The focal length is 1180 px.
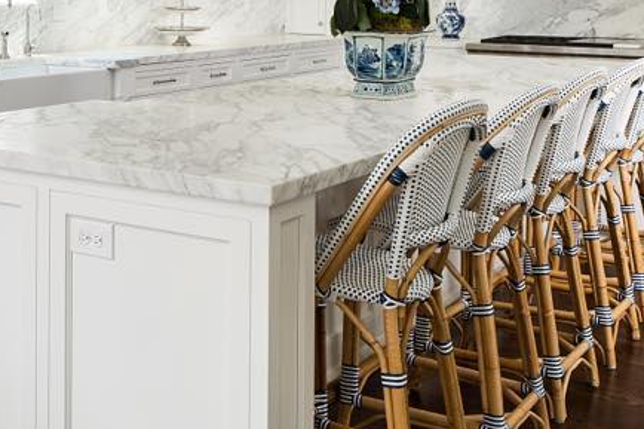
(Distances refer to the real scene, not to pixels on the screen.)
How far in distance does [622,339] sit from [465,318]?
1.76 ft

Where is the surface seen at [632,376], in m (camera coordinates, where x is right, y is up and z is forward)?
(0.96, -0.50, 3.87)

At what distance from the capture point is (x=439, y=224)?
2581 mm

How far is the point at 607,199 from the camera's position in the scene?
420 centimetres

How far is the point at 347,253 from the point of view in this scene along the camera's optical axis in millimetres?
2492

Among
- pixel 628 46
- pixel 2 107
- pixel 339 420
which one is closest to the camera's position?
pixel 339 420

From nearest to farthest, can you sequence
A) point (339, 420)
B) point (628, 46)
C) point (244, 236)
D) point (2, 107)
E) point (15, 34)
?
point (244, 236), point (339, 420), point (2, 107), point (15, 34), point (628, 46)

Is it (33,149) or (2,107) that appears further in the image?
(2,107)

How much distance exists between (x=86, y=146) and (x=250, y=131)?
0.49 m

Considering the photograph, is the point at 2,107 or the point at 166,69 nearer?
the point at 2,107

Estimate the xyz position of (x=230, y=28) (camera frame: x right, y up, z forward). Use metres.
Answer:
(-0.59, 1.20, 7.56)

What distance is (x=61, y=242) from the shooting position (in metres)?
2.47

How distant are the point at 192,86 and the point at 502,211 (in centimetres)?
334

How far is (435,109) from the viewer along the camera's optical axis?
3512 mm

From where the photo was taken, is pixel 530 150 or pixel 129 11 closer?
pixel 530 150

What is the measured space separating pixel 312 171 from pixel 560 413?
55.4 inches

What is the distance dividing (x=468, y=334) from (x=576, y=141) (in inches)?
35.3

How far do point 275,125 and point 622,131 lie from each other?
1.50 m

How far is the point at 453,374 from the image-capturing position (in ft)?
9.01

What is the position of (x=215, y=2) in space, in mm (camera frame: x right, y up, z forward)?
(-665, 1335, 7357)

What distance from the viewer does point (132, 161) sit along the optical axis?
241 centimetres

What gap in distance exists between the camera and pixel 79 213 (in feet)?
8.00

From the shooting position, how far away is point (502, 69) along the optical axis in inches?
196
